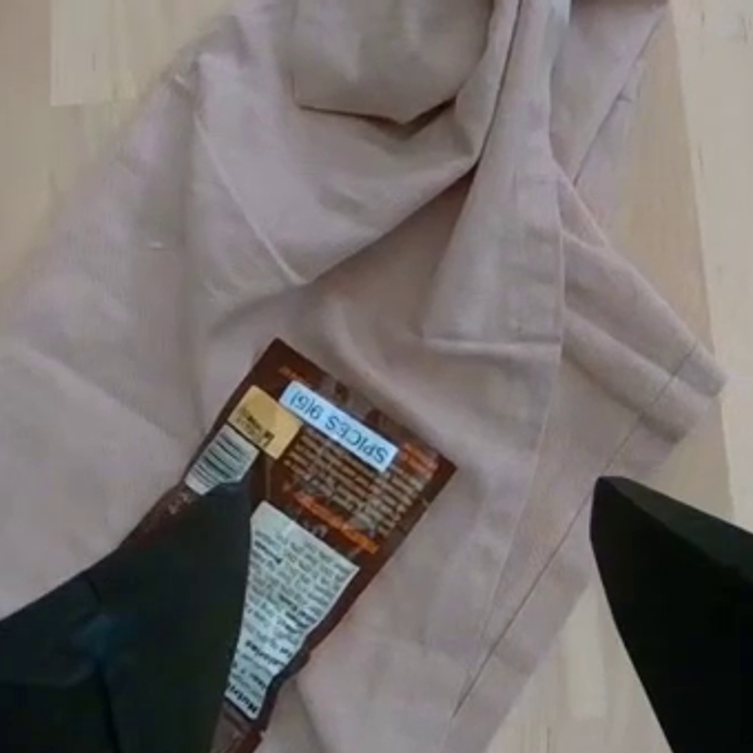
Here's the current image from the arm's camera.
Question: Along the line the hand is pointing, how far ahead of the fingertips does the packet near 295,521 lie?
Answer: 11.2 cm in the pointing direction.

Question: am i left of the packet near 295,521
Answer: No.

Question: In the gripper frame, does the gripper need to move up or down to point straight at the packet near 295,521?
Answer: Move down.

